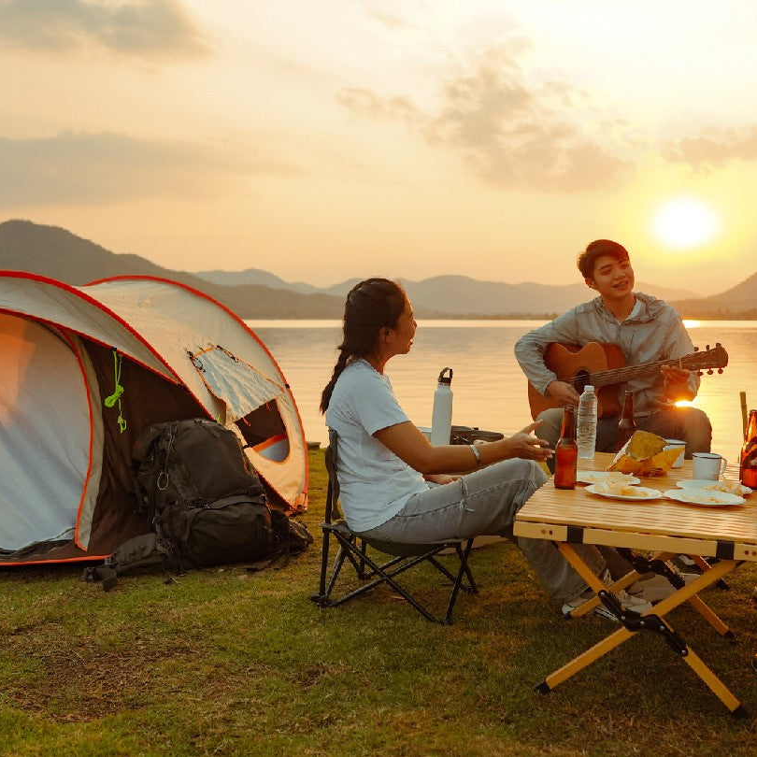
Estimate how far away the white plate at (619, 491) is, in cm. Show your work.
Opposite edges: (585, 490), (663, 494)
Physical span ~ 32.3 cm
Span in pixels = sqrt((663 - 585)**2 + (494 - 490)**2) = 78 px
Focal length ~ 850 px
Depth = focal length * physical span / span in pixels = 850 * 32.3 / 78 = 352.0 cm
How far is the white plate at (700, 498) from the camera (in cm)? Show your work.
Opposite edges: (665, 496), (745, 499)
Physical span ~ 33.0 cm
Span in pixels = sqrt((745 - 665)**2 + (499 - 496)**2) = 80 px
Depth = focal length * physical span / span in pixels = 850 * 33.0 / 80 = 350.6 cm
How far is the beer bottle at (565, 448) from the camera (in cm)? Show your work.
Opposite edges: (568, 406), (563, 489)
Physical span ~ 36.3 cm
Span in pixels = sqrt((568 - 563)**2 + (489 - 406)**2) = 83 px
Depth = focal length * physical span / span in pixels = 850 * 36.3 / 83 = 371.7 cm
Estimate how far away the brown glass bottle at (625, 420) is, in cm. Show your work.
Opposite edges: (625, 390), (624, 447)
Physical span ~ 35.1 cm
Span in pixels = sqrt((625 - 624)**2 + (447 - 390)**2) = 57 px
Depth = focal length * physical span / span in pixels = 850 * 35.1 / 57 = 523.4 cm
